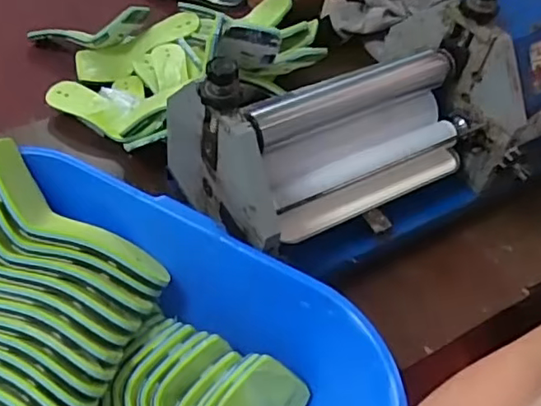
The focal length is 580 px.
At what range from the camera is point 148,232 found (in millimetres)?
585

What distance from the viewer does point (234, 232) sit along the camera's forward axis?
2.127ft

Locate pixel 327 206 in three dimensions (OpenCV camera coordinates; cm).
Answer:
(6.6, 0.3, 69.8)

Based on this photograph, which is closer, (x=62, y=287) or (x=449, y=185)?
(x=62, y=287)

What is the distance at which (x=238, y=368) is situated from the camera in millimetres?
553

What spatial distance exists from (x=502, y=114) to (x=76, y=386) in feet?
1.858

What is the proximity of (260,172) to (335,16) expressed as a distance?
49.6 cm

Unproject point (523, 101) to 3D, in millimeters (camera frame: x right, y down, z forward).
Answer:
(296, -121, 713)

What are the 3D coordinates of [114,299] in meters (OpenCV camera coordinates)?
(-0.147, 0.091, 0.537)

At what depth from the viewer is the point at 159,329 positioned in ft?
1.884

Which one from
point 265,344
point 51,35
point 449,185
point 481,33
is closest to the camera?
point 265,344

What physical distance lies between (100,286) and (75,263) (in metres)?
0.034

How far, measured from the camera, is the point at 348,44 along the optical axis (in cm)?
103.3

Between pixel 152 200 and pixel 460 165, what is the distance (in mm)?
424

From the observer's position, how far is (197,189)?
0.691 meters

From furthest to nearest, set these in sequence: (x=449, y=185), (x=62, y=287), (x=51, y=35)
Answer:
1. (x=51, y=35)
2. (x=449, y=185)
3. (x=62, y=287)

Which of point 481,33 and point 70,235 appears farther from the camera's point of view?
point 481,33

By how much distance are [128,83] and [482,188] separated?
546mm

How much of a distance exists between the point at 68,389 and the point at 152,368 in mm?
82

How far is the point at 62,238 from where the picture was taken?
21.08 inches

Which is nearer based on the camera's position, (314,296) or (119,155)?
(314,296)

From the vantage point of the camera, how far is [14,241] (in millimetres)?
524

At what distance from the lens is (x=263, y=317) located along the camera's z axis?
577mm
